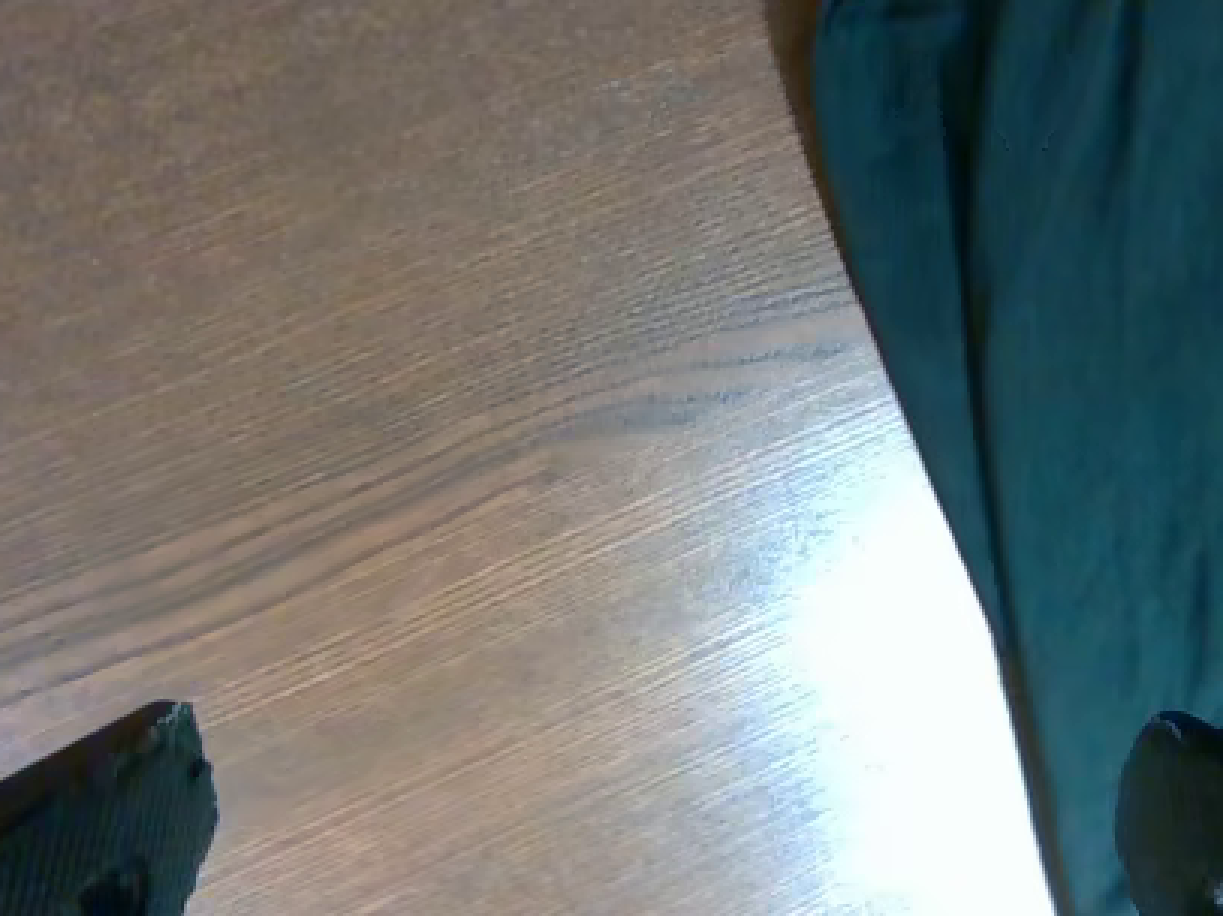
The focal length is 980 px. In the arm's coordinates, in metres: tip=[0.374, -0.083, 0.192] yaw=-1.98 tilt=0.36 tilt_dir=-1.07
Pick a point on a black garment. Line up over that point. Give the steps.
Black garment: at (1143, 82)
Going straight down, the gripper lands at: (510, 422)
Error right in the image ≈ 0.190 m
Error up in the image ≈ 0.102 m
Image right, in the arm's axes = (cos(yaw), sin(yaw)) = (cos(-1.98), sin(-1.98)) = (-0.398, -0.917)
Image up, in the arm's axes = (-sin(yaw), cos(yaw)) = (0.917, -0.398)
Move = error right * image right + error up * image up = 0.190 * (-0.398, -0.917) + 0.102 * (0.917, -0.398) = (0.018, -0.215) m
New position = tip + move = (0.374, -0.083) + (0.018, -0.215) = (0.392, -0.298) m
Distance to move = sqrt(0.018^2 + (-0.215)^2) = 0.216 m
Already lined up (within 0.02 m)? 0.216 >= 0.02, so no
